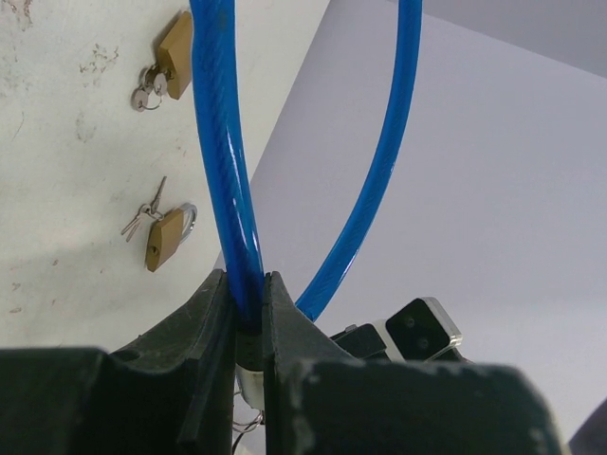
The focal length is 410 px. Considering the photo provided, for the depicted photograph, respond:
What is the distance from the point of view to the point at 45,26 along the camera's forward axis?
8.37 inches

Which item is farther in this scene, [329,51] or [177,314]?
[329,51]

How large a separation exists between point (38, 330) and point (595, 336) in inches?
35.83

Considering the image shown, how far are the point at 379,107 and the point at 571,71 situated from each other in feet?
1.116

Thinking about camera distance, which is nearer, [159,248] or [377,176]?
[377,176]

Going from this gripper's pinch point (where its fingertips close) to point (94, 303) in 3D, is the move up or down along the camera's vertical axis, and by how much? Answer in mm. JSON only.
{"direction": "down", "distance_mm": 59}

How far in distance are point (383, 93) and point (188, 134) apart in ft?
1.607

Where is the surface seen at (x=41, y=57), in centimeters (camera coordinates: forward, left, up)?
(21.8, 14.9, 9.7)

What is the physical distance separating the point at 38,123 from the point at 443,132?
28.40 inches

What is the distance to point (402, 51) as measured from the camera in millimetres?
193

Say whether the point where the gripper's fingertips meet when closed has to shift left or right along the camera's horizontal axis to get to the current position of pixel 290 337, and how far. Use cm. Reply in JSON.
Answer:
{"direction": "right", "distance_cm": 1.7}

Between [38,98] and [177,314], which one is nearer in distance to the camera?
[177,314]

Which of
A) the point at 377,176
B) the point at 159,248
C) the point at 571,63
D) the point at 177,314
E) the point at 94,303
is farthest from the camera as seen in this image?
the point at 571,63

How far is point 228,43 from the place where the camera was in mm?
105

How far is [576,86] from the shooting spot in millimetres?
789

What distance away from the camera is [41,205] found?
0.877 ft

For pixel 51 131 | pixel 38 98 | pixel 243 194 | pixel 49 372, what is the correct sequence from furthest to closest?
pixel 51 131, pixel 38 98, pixel 243 194, pixel 49 372

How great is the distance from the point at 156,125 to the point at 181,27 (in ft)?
0.294

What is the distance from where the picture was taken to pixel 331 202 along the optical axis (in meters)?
0.824

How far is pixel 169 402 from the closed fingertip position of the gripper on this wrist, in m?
0.102

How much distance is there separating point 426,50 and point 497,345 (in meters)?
0.578

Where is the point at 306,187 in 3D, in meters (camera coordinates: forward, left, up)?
(0.826, -0.005, 0.080)

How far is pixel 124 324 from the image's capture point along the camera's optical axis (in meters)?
0.494

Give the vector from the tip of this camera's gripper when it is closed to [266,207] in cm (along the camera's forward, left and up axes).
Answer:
(68.4, 5.7, 6.0)

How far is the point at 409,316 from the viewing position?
0.324 metres

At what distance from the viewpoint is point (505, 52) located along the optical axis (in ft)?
2.609

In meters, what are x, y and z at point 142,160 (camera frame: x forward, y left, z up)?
(0.371, 0.150, 0.063)
